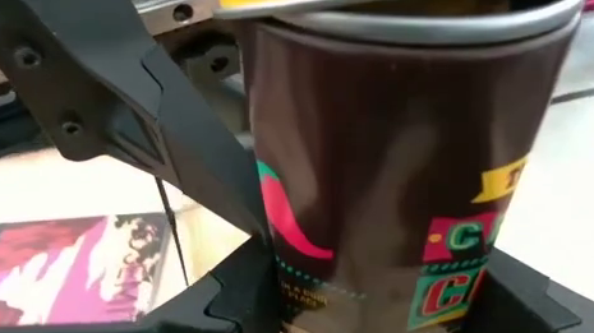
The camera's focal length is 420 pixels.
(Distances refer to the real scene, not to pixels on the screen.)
Please estimate how far the spot at pixel column 113, row 72 lies from the spot at pixel column 45, row 157. Approx. 486 millimetres
Can you tell if the spot at pixel column 113, row 72 is more than 60 millimetres away from the camera? Yes
Depth of the spot at pixel column 45, row 157 from the viewer? Approx. 504 millimetres
Depth to the spot at pixel column 422, row 272, please. Approx. 68 millimetres
Between the spot at pixel column 519, row 14 and the spot at pixel column 228, row 60, what's the distance? Approx. 120 millimetres
